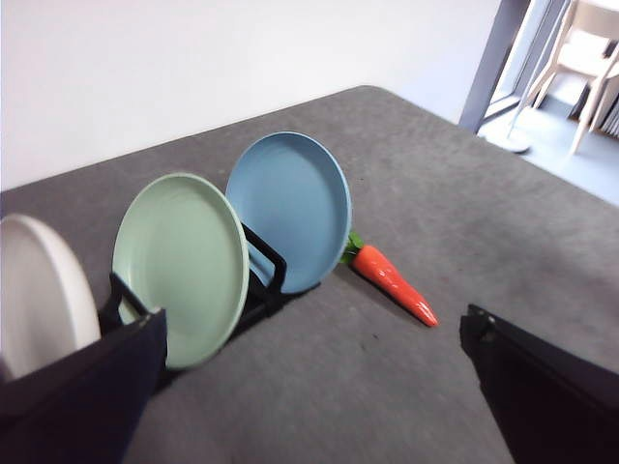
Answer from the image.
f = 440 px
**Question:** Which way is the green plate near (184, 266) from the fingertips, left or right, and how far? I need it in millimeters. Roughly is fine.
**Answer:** left 147 mm

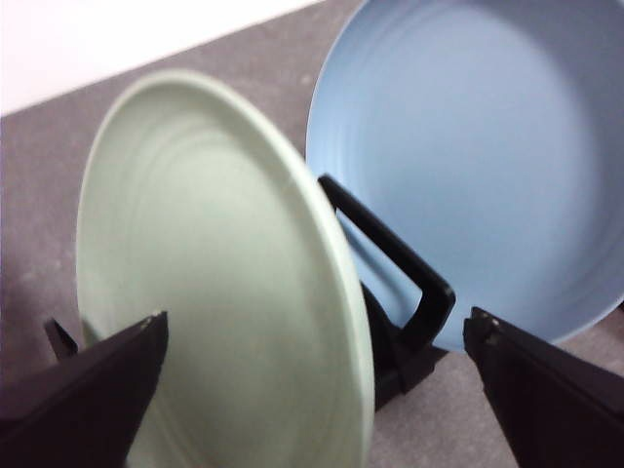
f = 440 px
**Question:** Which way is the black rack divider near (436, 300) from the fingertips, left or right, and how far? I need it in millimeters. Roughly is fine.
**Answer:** right 59 mm

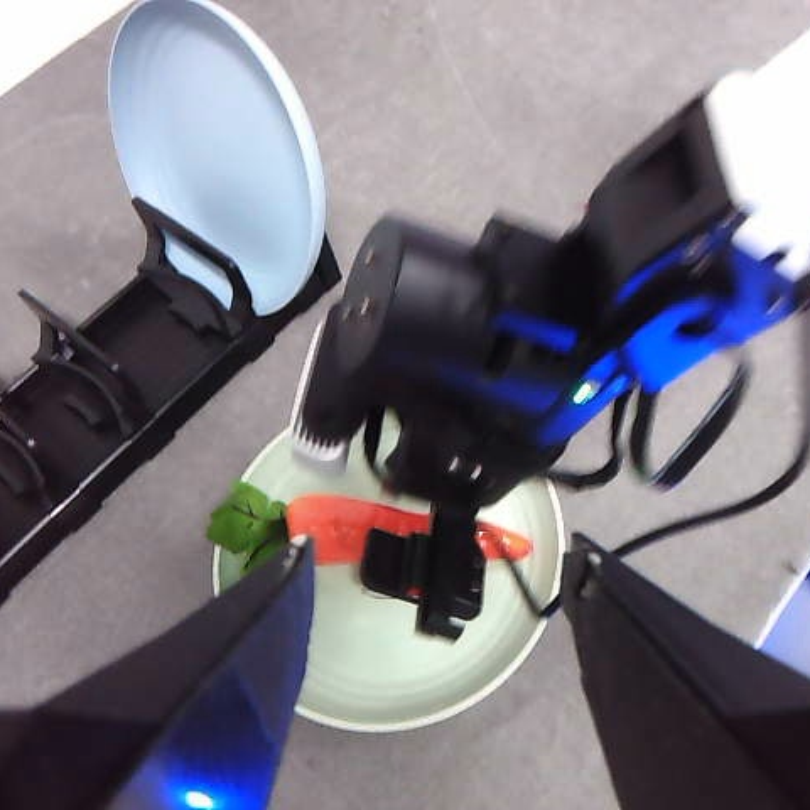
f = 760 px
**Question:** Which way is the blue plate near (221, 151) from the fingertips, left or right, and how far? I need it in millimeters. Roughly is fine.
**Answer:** left 144 mm

